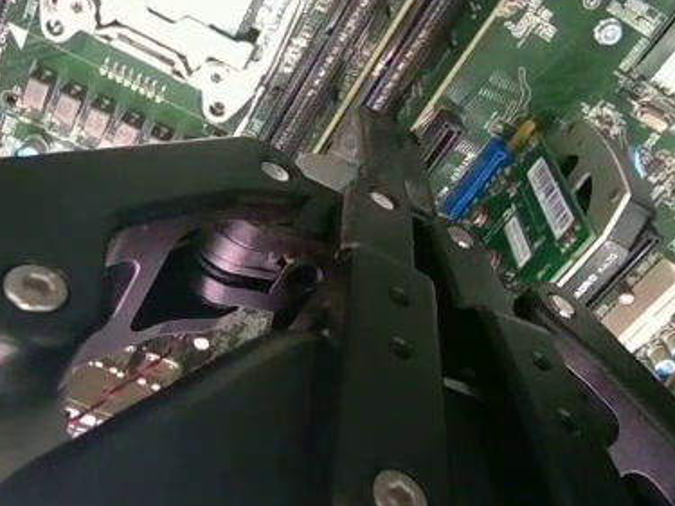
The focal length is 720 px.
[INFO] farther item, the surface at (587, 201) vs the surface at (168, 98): surface at (168, 98)
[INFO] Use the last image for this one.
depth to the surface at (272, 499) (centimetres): 6.9
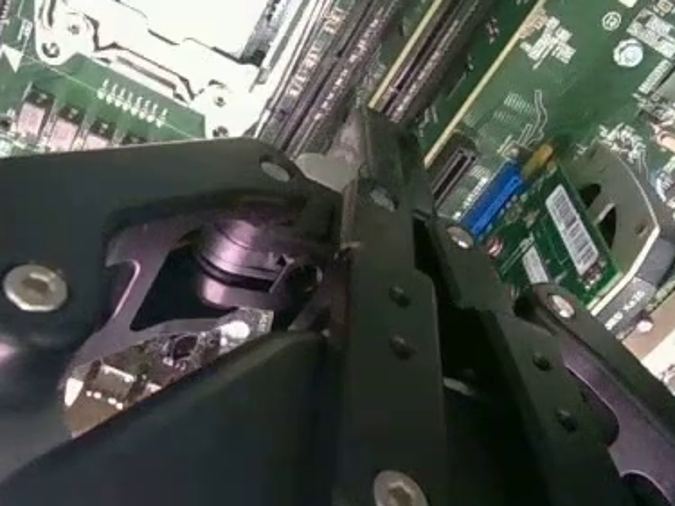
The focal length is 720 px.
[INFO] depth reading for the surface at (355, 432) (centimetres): 7.2
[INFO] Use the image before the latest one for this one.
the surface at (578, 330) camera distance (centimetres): 12.2
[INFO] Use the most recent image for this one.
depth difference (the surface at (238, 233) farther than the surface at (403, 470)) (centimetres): 4.3
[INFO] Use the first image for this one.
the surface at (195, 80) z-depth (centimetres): 22.1
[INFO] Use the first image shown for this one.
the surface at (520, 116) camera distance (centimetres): 23.0
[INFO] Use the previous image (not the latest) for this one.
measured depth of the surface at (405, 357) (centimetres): 8.8
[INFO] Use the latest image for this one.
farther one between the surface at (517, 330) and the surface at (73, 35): surface at (73, 35)
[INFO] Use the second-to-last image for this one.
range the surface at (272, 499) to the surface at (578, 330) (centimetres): 7.1
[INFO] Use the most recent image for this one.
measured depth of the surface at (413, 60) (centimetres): 20.4
